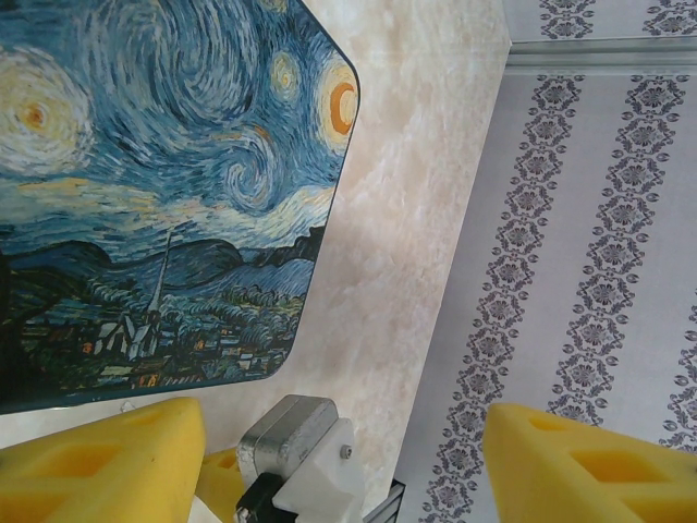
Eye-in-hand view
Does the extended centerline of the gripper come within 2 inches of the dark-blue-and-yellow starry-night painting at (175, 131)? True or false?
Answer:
false
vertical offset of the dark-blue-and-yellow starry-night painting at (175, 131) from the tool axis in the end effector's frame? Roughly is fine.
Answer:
You'd move 5 centimetres up.
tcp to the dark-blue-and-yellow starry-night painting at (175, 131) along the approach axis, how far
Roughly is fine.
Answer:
4 centimetres or so.
